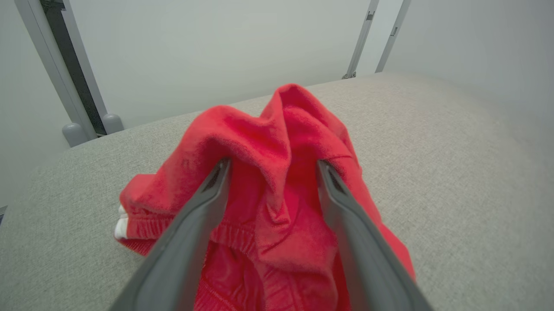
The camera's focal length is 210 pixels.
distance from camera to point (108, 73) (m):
0.459
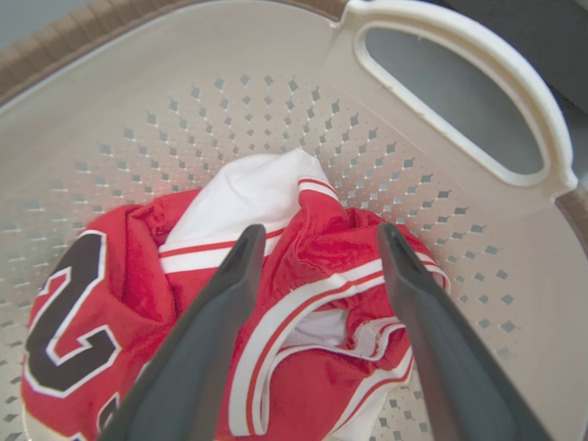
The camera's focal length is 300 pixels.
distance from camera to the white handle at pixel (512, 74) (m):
0.088
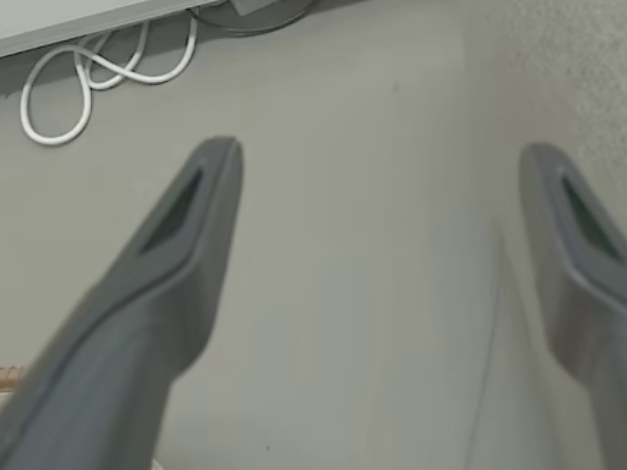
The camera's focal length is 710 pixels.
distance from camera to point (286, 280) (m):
0.562
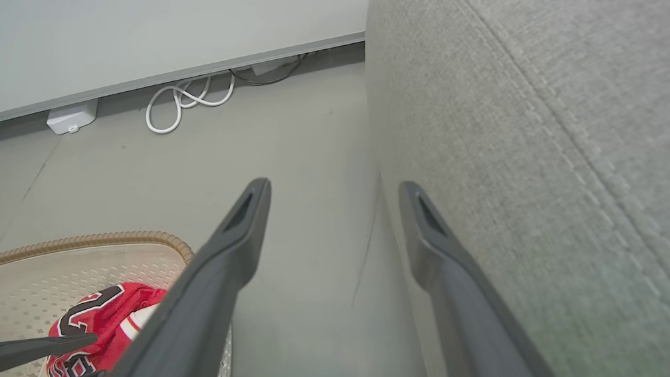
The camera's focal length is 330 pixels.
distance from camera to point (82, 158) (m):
0.647
